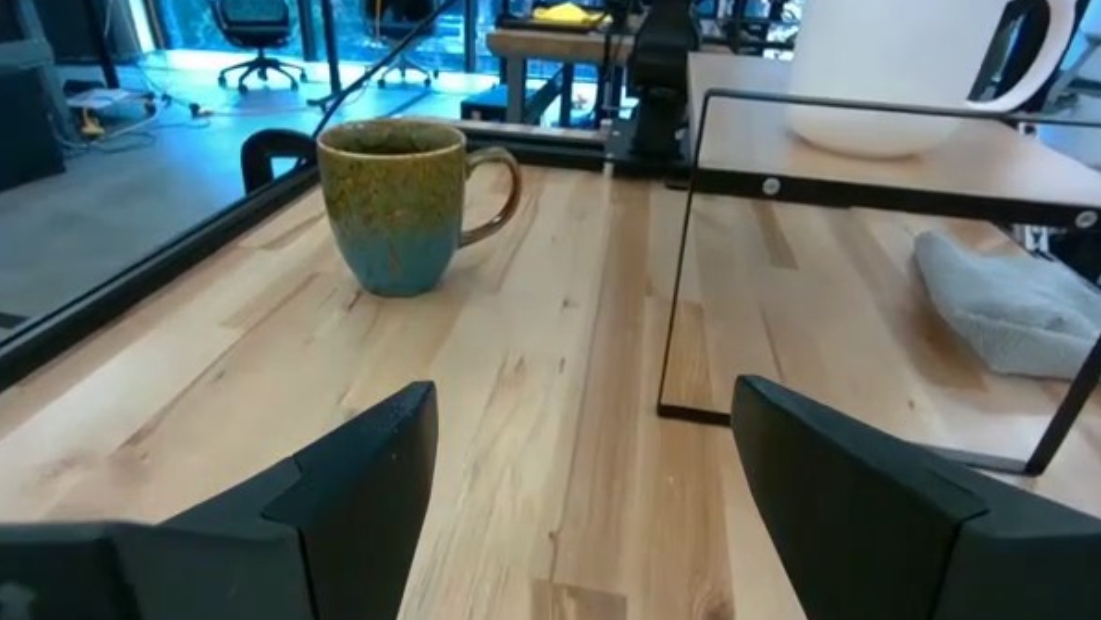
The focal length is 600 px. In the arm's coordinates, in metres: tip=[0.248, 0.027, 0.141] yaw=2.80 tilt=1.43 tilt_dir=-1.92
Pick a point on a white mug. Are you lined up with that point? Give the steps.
White mug: at (902, 15)
Spot straight below the gripper: below the picture
Error right in the picture ≈ 0.156 m
Error up in the picture ≈ 0.215 m
Picture right, in the arm's axes = (cos(yaw), sin(yaw)) = (cos(2.80), sin(2.80)) = (-0.942, 0.335)
Picture up, in the arm's axes = (-sin(yaw), cos(yaw)) = (-0.335, -0.942)
Move = error right × picture right + error up × picture up = 0.156 × (-0.942, 0.335) + 0.215 × (-0.335, -0.942) = (-0.219, -0.150) m
Target = tip + move = (0.248, 0.027) + (-0.219, -0.150) = (0.029, -0.123) m
Distance to move = √((-0.219)² + (-0.150)²) = 0.265 m
Lined up (within 0.02 m)? 0.265 ≥ 0.02, so no
